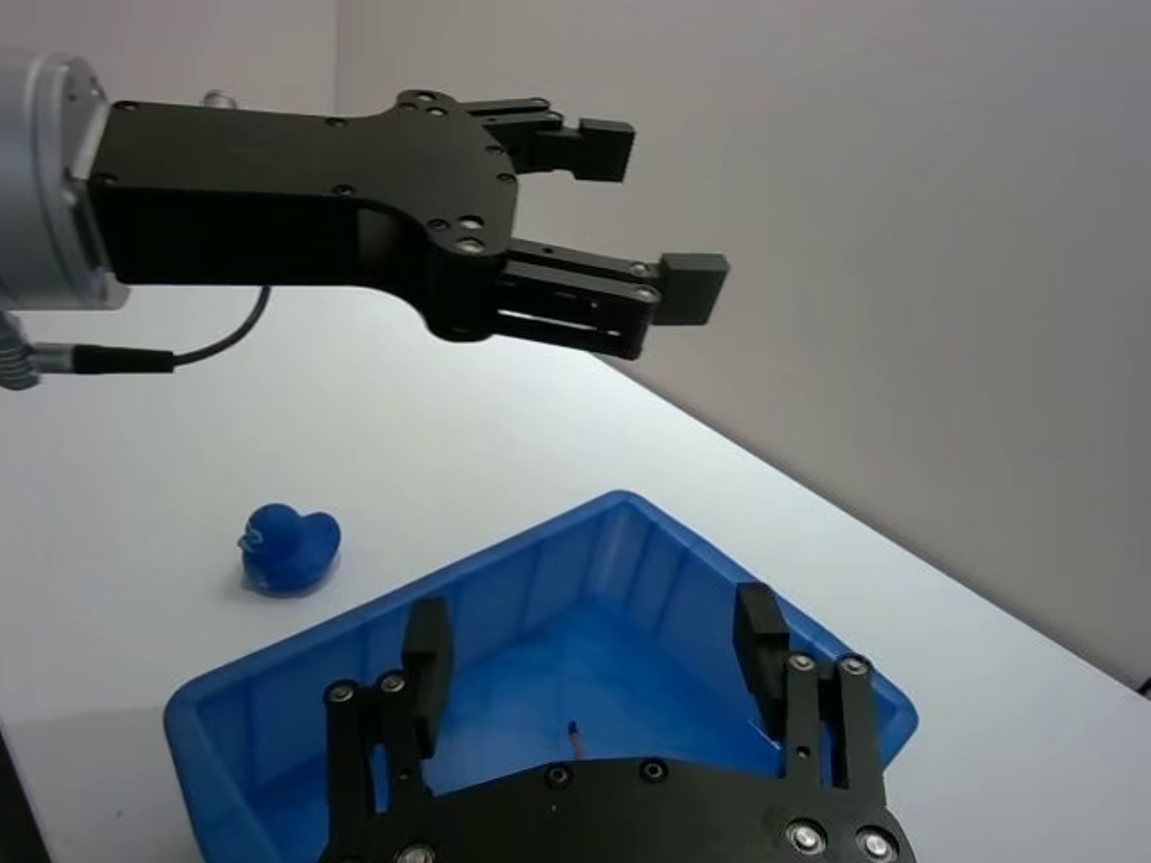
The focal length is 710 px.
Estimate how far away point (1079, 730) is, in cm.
39.8
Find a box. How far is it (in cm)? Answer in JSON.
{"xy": [538, 587], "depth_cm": 35.1}
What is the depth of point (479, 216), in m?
0.164
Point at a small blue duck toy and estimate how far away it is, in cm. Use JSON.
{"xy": [286, 547], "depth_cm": 36.8}
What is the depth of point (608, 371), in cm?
64.1
